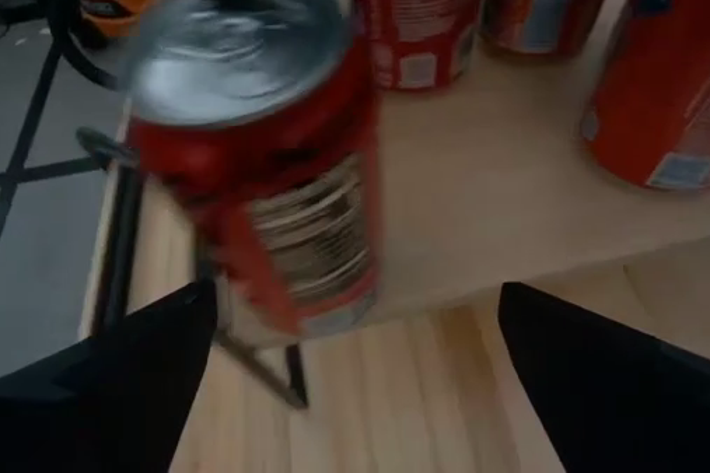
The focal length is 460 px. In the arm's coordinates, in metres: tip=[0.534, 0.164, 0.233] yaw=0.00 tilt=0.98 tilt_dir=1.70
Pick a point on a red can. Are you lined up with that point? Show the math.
Red can: pixel (418, 4)
Going straight down, the gripper lands at: (408, 454)
Gap right in the image ≈ 0.030 m
Gap up in the image ≈ 0.146 m
Image right, in the arm's axes = (cos(yaw), sin(yaw)) = (cos(0.00), sin(0.00)) = (1.000, 0.000)
Image up, in the arm's axes = (-sin(yaw), cos(yaw)) = (0.000, 1.000)
Move = gap right * image right + gap up * image up = 0.030 * (1.000, 0.000) + 0.146 * (0.000, 1.000) = (0.030, 0.146) m
Target = tip + move = (0.534, 0.164) + (0.030, 0.146) = (0.564, 0.310) m
Distance to move = sqrt(0.030^2 + 0.146^2) = 0.149 m
Lined up (within 0.02 m)? 0.149 >= 0.02, so no
